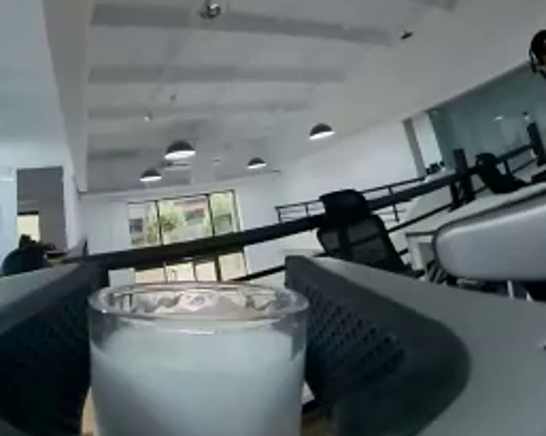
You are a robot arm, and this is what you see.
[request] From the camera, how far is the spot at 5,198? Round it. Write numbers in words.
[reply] Four hundred forty-seven centimetres.
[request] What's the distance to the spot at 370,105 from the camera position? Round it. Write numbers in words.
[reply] Seven hundred seven centimetres.
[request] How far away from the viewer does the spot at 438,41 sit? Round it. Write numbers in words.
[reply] Five hundred fifty-nine centimetres.
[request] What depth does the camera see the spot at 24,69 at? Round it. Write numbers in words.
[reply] Three hundred fifty-six centimetres.
